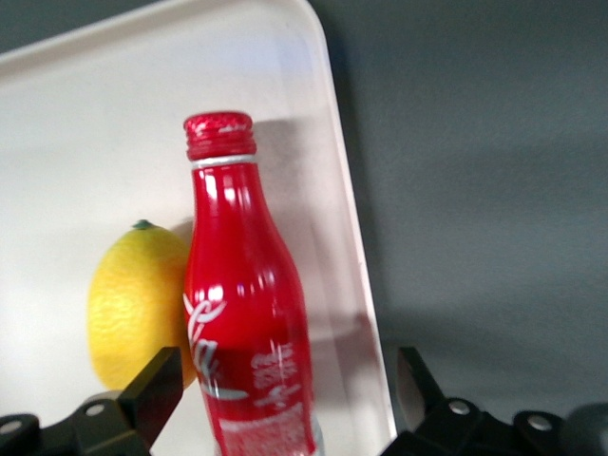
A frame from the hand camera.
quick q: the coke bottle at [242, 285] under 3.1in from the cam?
No.
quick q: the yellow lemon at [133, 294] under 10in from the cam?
Yes.
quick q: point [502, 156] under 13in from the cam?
Yes.
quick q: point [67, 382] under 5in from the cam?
No.
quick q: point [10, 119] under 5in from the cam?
No.
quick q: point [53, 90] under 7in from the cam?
No.
